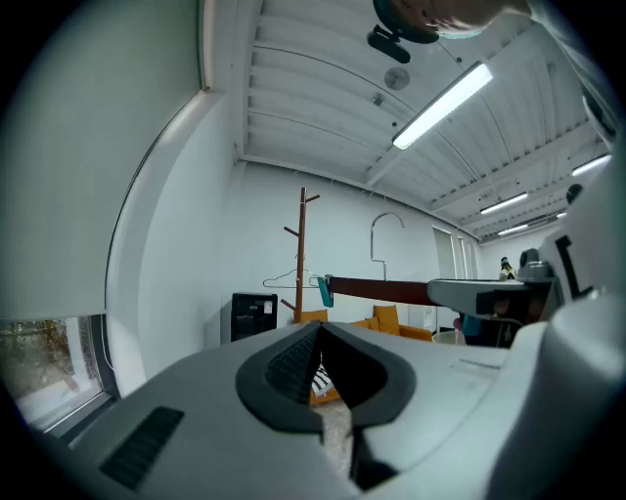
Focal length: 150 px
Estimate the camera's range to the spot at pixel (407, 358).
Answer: 0.051 m from the camera.
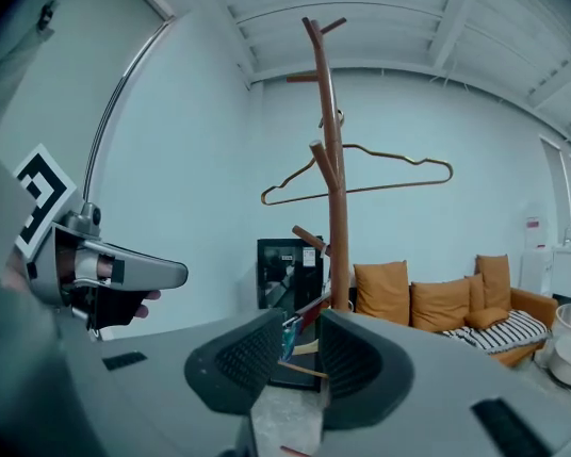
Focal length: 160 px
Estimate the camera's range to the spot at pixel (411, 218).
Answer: 1.035 m from the camera.
